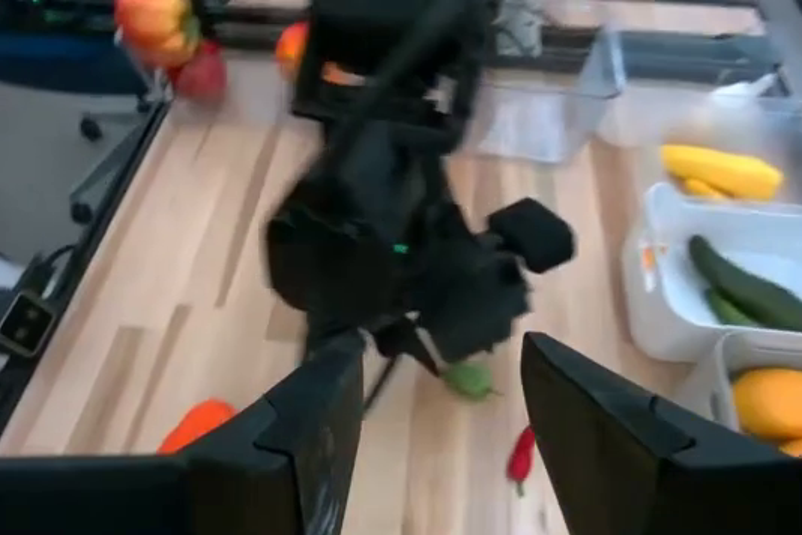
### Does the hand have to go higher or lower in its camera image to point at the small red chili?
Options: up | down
down

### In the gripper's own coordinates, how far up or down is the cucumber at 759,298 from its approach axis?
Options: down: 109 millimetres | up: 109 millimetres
down: 109 millimetres

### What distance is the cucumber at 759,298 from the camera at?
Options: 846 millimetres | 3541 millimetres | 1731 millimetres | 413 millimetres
413 millimetres

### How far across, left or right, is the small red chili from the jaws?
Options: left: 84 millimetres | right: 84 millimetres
right: 84 millimetres

